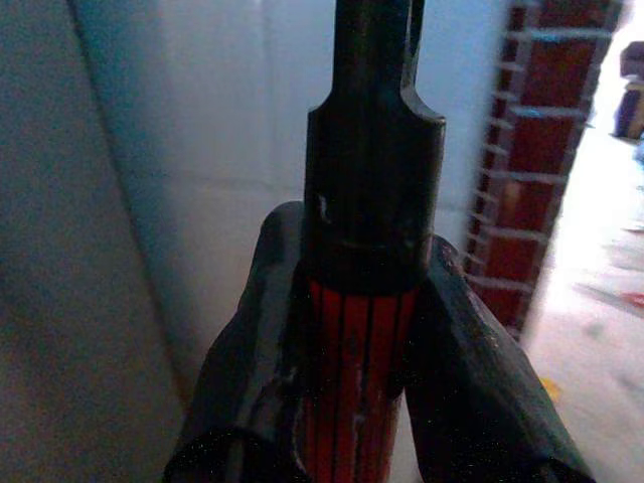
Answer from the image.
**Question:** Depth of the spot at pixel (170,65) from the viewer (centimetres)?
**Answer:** 34.7cm.

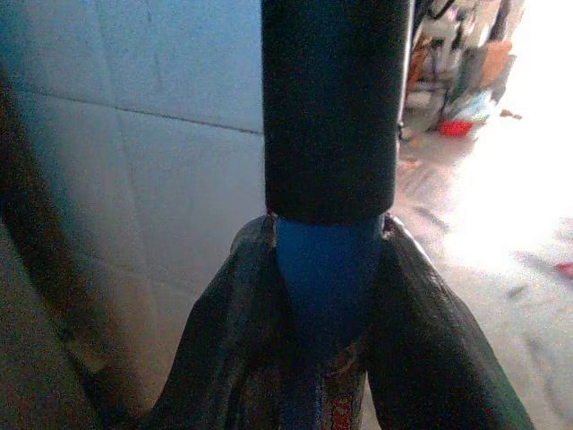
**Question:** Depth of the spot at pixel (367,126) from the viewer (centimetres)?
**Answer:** 5.8cm.

